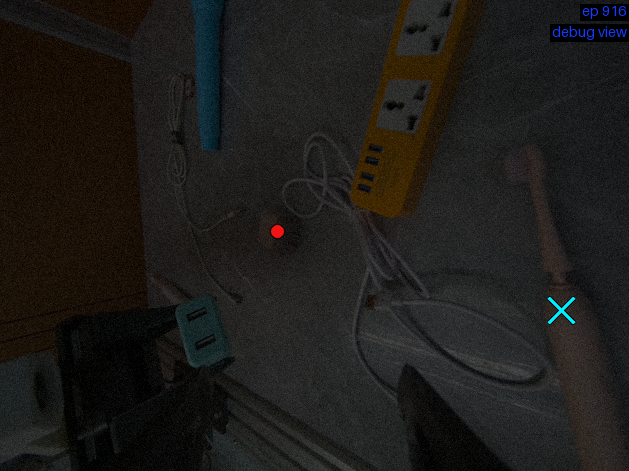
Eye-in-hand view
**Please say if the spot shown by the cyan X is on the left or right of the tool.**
right

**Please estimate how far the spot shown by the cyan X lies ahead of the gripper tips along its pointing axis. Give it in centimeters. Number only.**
5.9

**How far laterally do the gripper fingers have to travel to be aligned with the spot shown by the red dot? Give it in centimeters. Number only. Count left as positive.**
3.4

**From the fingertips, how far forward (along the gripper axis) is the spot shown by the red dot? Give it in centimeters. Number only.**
21.0

